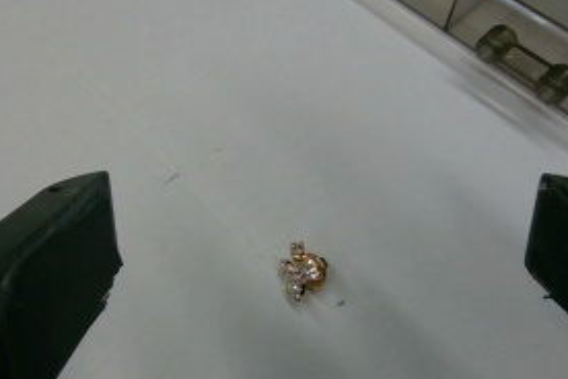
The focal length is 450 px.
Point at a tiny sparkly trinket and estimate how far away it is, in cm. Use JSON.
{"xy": [303, 268], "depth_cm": 13.4}
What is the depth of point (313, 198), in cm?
15.2
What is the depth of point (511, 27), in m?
0.16
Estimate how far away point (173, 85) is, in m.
0.18
